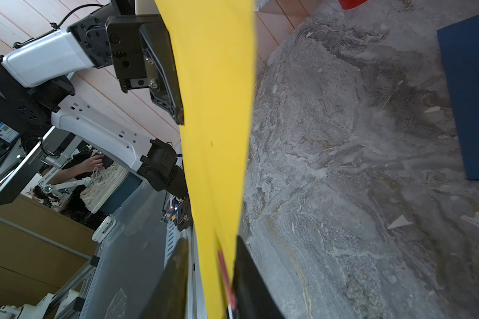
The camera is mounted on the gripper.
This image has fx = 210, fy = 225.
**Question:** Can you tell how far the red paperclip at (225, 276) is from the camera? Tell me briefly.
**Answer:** Roughly 8.1 cm.

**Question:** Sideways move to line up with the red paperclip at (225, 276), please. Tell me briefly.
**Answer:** Best guess: 0.5 cm right.

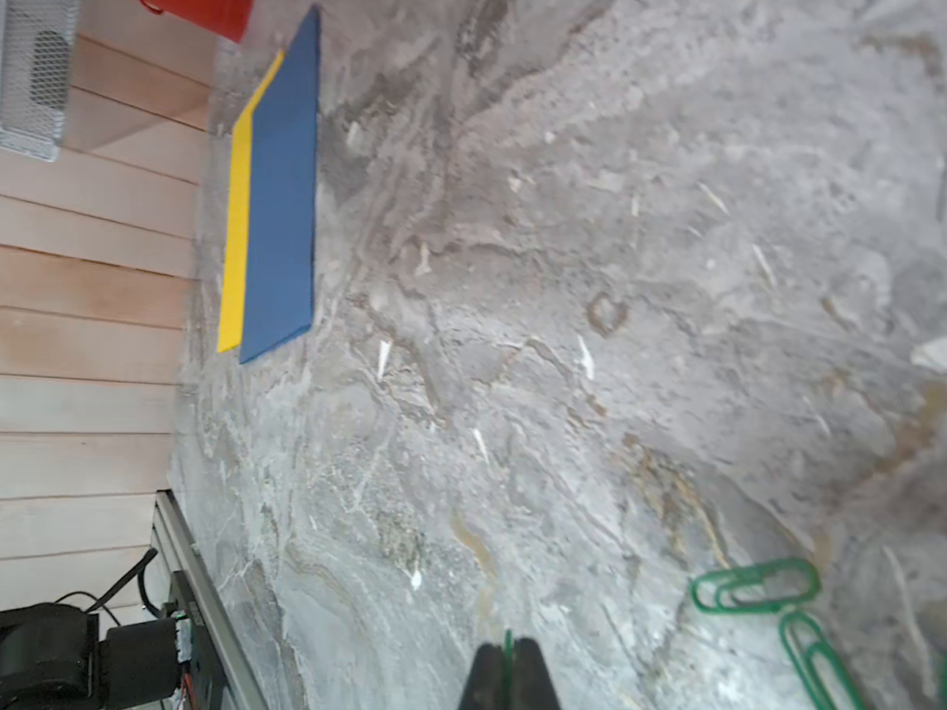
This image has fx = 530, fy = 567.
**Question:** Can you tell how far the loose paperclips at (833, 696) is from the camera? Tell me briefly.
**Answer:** Roughly 10.2 cm.

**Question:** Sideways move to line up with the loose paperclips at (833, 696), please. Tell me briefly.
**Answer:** Best guess: 6.2 cm right.

